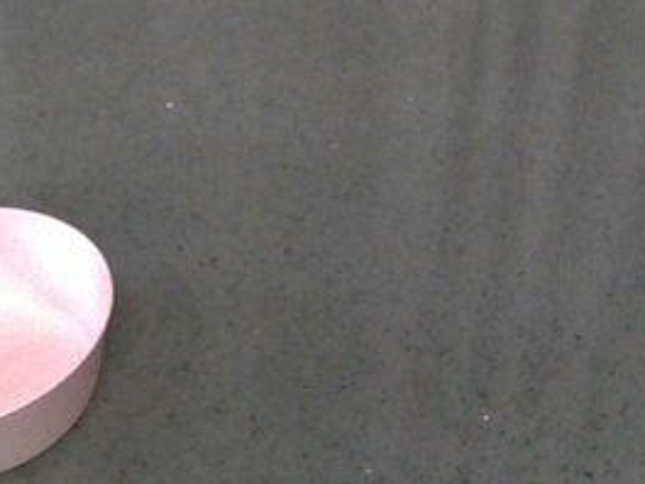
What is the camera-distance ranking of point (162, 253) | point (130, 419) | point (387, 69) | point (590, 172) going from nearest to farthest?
point (130, 419)
point (162, 253)
point (590, 172)
point (387, 69)

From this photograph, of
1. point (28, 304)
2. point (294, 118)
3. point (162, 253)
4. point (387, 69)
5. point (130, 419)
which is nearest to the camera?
point (130, 419)

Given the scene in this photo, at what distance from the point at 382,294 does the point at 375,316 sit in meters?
0.015

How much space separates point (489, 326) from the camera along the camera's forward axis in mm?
440

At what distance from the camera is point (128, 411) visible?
39.5cm

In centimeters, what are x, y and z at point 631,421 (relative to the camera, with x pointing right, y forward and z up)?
(12.2, 40.3, -7.0)

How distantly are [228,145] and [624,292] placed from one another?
8.79 inches

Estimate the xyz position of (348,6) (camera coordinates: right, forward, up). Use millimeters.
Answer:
(19, 693, 171)

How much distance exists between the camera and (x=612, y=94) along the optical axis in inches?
23.67

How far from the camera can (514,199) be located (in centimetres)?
51.5

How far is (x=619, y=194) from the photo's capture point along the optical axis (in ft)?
1.705

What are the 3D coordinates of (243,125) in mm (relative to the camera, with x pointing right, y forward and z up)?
(-46, 563, 68)

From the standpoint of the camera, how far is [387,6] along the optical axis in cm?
69.4

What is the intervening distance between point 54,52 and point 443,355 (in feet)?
1.148

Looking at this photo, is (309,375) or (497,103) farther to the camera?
(497,103)

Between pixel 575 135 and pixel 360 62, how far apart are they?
146 millimetres

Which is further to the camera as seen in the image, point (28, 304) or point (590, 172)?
point (590, 172)

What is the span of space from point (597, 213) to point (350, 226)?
0.416 ft

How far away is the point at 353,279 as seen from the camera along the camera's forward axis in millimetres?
461

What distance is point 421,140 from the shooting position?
55.4 centimetres

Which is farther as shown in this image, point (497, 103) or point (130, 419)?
point (497, 103)

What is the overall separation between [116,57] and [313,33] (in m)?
0.135

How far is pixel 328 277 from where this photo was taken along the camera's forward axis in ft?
1.516
